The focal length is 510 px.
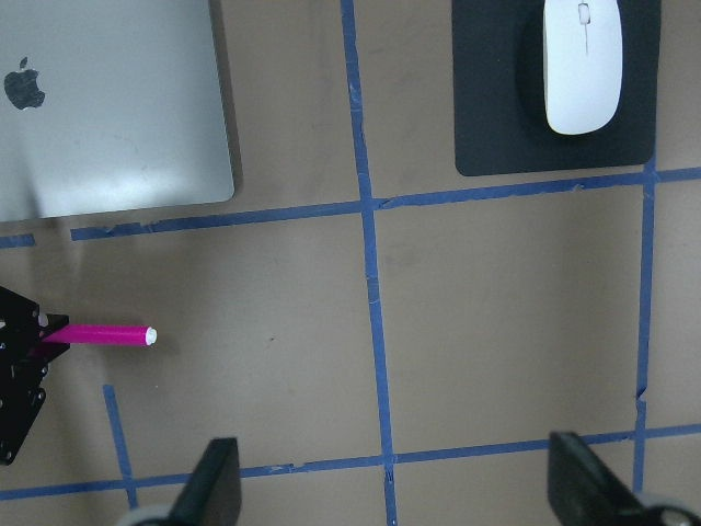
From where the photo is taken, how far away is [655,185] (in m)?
0.43

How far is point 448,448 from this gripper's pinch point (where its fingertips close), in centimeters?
34.8

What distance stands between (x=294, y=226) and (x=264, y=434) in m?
0.20

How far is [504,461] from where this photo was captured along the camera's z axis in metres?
0.48

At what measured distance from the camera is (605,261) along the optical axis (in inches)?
17.38

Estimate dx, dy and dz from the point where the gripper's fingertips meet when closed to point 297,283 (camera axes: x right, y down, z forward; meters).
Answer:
(-0.060, -0.040, 0.281)

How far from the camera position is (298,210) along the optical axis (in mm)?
427

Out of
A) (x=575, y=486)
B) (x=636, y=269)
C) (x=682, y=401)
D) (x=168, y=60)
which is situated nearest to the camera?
(x=575, y=486)

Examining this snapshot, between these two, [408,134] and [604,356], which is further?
[604,356]

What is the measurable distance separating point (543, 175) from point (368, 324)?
0.20 m

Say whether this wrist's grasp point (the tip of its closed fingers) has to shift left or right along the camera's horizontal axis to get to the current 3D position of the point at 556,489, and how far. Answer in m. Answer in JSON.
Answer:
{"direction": "right", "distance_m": 0.044}

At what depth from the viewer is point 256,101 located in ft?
1.34

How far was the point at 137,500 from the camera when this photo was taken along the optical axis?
1.594 ft

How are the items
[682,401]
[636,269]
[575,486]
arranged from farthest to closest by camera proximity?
1. [682,401]
2. [636,269]
3. [575,486]

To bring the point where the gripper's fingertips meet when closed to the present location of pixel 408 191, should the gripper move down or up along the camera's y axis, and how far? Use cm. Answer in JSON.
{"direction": "up", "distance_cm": 11.8}

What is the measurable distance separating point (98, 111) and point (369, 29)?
0.734 ft

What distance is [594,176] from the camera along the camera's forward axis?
42.6cm

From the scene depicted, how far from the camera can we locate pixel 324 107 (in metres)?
0.41

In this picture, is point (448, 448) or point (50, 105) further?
point (448, 448)

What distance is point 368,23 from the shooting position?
396 millimetres

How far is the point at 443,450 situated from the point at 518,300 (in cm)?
15.9

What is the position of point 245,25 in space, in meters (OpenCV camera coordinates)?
(-0.083, -0.184, 0.395)

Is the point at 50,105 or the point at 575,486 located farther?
the point at 50,105

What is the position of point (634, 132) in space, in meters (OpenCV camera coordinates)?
(0.232, -0.108, 0.418)

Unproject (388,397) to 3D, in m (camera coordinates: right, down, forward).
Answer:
(0.032, 0.123, 0.466)

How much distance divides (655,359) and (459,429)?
189 mm

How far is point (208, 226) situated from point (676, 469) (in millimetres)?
495
